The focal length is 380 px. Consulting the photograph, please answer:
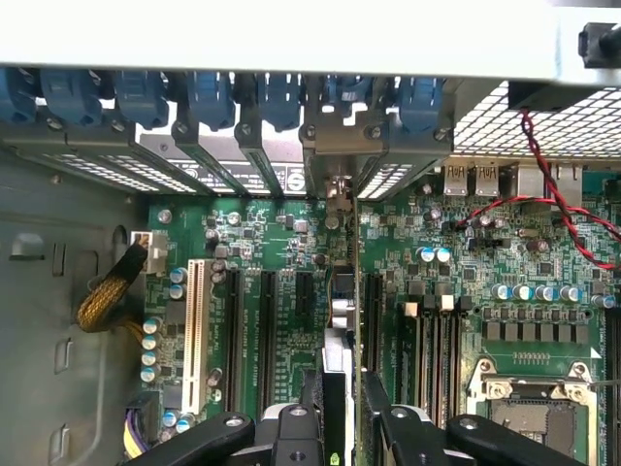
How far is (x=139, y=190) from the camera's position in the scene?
0.702 feet

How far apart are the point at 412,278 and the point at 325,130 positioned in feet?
0.437

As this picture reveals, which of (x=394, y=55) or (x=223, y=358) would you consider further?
(x=223, y=358)

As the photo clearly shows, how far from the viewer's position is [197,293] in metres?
0.216

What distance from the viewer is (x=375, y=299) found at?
8.68 inches

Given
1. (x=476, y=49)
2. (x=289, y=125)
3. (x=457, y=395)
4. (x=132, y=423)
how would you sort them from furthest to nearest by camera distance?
1. (x=457, y=395)
2. (x=132, y=423)
3. (x=289, y=125)
4. (x=476, y=49)

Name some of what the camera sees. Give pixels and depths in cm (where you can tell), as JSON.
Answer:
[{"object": "gpu", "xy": [341, 315]}, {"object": "grey case wall", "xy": [58, 290], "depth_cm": 16.2}, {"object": "silver processor socket", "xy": [535, 407], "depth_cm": 22.1}, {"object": "green motherboard", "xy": [287, 320], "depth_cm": 22.6}, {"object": "yellow braided cable", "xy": [108, 290]}]

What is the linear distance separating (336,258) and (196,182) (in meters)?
0.091

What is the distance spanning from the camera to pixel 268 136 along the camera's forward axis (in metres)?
0.122

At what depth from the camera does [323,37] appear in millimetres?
78

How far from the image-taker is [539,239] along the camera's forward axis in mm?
227

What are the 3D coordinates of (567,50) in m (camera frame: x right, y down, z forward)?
(0.054, -0.039, 0.079)

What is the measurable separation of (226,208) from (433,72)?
169 mm

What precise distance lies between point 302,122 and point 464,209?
0.145m

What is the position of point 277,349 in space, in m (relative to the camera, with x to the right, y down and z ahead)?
(-0.019, 0.066, 0.225)

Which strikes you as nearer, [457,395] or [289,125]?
[289,125]

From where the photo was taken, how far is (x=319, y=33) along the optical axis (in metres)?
0.078

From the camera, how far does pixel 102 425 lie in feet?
0.645
